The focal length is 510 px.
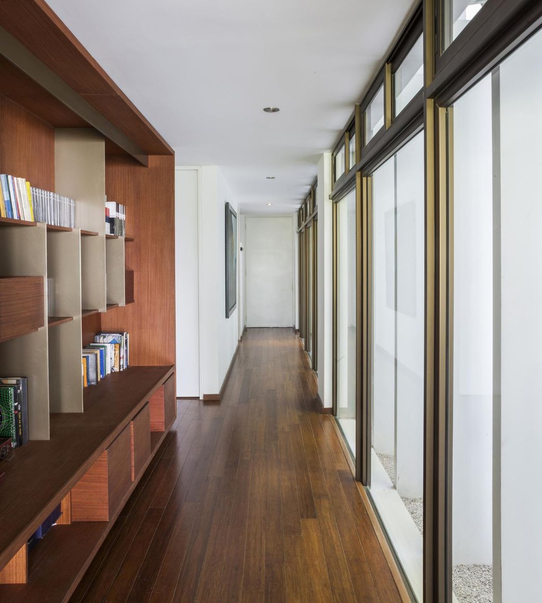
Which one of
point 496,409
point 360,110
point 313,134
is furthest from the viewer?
point 313,134

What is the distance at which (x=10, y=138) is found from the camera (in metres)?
2.62

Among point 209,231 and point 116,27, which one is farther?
point 209,231

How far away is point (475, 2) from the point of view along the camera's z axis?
5.03 ft

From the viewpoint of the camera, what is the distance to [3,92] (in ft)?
8.07

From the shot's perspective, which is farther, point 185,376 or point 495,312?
point 185,376

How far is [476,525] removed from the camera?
1541mm

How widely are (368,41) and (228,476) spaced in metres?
2.74

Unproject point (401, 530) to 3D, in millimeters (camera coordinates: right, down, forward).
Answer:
(627, 1102, 2455)

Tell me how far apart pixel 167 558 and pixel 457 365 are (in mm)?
1701

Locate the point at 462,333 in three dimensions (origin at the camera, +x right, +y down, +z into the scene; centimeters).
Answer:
(63, 10, 166)

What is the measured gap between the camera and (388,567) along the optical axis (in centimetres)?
239

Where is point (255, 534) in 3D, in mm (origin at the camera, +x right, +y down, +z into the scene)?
(-81, 1233, 2699)

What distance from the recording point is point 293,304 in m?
11.6

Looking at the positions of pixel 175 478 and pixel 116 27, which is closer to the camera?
pixel 116 27

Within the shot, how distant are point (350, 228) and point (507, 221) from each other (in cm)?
275

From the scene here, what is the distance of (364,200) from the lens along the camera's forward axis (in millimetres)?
3322

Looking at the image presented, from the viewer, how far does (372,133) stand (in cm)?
308

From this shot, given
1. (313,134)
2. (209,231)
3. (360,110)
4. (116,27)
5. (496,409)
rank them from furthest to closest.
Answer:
(209,231) → (313,134) → (360,110) → (116,27) → (496,409)

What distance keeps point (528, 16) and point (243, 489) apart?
114 inches

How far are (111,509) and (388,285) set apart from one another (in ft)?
6.01

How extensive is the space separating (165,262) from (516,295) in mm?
3270

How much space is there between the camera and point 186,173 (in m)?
5.47
